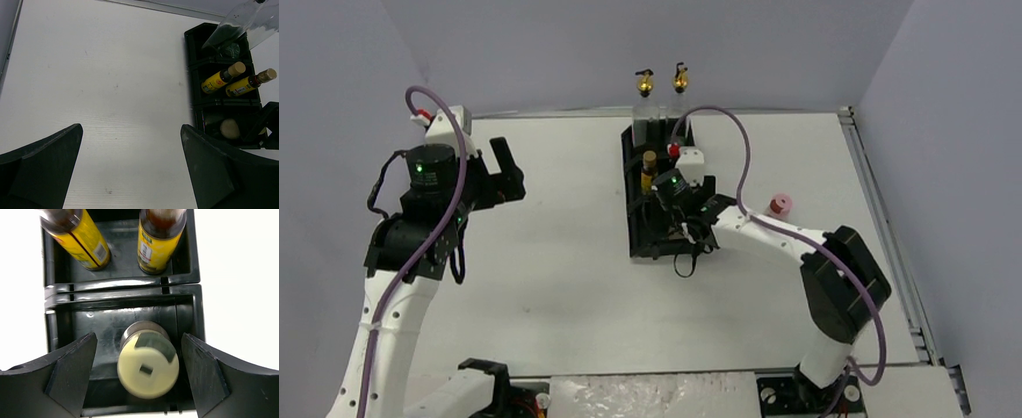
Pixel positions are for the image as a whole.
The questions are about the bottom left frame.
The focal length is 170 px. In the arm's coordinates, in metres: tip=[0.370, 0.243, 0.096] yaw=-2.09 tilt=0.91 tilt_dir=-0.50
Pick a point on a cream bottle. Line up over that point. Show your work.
Cream bottle: pixel (148, 368)
Where the gripper would land: (138, 336)
Offset right in the picture ≈ 0.008 m
Offset up in the picture ≈ -0.022 m
Picture right, in the arm's axes = (cos(yaw), sin(yaw)) = (cos(-2.09), sin(-2.09)) = (-0.496, -0.868)
Picture up, in the arm's axes = (-sin(yaw), cos(yaw)) = (0.868, -0.496)
Move = offset right · picture right + offset up · picture up = 0.008 · (-0.496, -0.868) + (-0.022) · (0.868, -0.496) = (-0.023, 0.004) m
New position = tip + move = (0.370, 0.243) + (-0.023, 0.004) = (0.347, 0.247) m
Distance to move = √((-0.023)² + 0.004²) = 0.023 m
Lined up to begin with (within 0.02 m)? 0.023 ≥ 0.02, so no
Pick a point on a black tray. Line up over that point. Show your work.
Black tray: pixel (192, 265)
Where the gripper would land: (138, 336)
Offset right in the picture ≈ 0.051 m
Offset up in the picture ≈ 0.066 m
Picture right, in the arm's axes = (cos(yaw), sin(yaw)) = (cos(-2.09), sin(-2.09)) = (-0.496, -0.868)
Picture up, in the arm's axes = (-sin(yaw), cos(yaw)) = (0.868, -0.496)
Move = offset right · picture right + offset up · picture up = 0.051 · (-0.496, -0.868) + 0.066 · (0.868, -0.496) = (0.032, -0.077) m
New position = tip + move = (0.370, 0.243) + (0.032, -0.077) = (0.402, 0.166) m
Distance to move = √(0.032² + (-0.077)²) = 0.083 m
Lined up to begin with (within 0.02 m)? 0.083 ≥ 0.02, so no
